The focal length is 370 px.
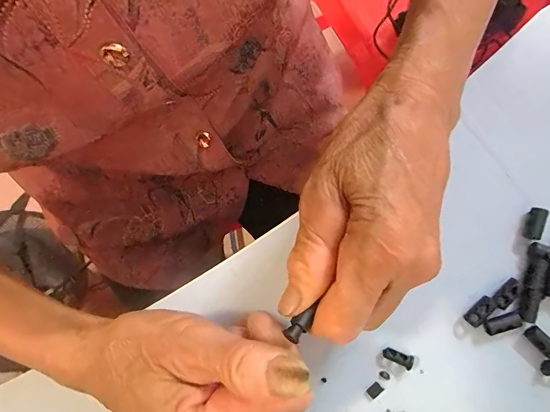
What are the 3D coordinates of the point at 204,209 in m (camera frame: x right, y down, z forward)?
(-0.072, 0.004, 0.383)

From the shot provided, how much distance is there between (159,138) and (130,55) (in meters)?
0.122

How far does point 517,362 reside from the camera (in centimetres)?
20.8

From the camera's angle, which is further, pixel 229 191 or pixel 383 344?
pixel 229 191

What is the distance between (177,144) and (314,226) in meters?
0.187

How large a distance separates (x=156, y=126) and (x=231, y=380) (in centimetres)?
21.9

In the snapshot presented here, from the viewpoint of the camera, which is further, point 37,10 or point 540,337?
point 540,337

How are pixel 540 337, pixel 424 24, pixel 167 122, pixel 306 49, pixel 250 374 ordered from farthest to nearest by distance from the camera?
1. pixel 306 49
2. pixel 167 122
3. pixel 540 337
4. pixel 424 24
5. pixel 250 374

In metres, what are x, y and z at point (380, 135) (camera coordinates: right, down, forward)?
(0.044, -0.030, 0.156)

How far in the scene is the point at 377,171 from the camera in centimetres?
14.9

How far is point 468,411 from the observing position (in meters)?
0.211

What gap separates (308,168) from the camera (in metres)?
0.389

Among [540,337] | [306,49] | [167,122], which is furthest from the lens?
[306,49]

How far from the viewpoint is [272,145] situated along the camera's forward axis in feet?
1.244

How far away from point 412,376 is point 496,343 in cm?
5.1

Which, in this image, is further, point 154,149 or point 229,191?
point 229,191

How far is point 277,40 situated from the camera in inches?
12.52

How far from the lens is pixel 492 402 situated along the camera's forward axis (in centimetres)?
20.9

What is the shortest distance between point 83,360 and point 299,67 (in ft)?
0.993

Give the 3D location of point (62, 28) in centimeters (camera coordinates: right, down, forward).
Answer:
(-9.3, -7.8, 16.2)

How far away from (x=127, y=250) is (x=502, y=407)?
341 millimetres

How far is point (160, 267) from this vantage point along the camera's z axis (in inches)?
15.96

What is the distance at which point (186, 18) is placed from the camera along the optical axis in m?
0.196
